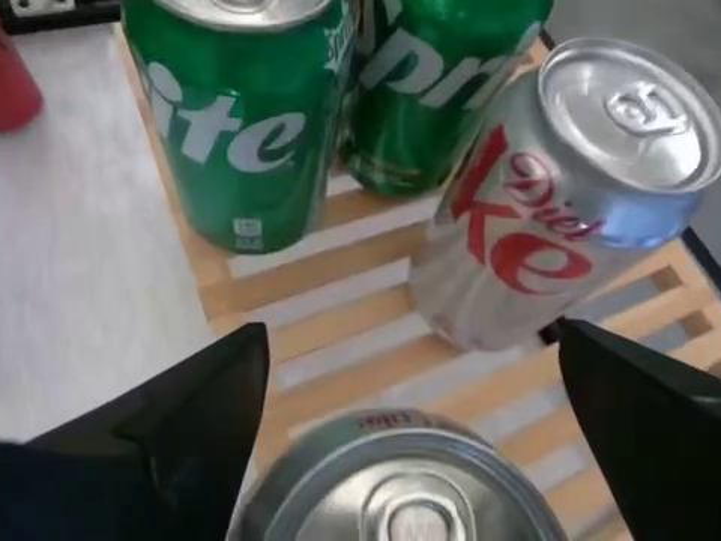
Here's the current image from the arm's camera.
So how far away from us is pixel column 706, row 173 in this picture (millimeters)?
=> ~120 millimeters.
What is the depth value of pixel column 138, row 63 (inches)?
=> ~5.2 inches.
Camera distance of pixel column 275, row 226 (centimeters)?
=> ~19.3 centimeters.
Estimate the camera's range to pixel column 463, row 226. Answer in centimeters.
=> ~15.9 centimeters.
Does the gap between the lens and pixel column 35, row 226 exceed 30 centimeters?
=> Yes.
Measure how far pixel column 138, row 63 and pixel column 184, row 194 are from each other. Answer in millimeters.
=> ~60 millimeters.
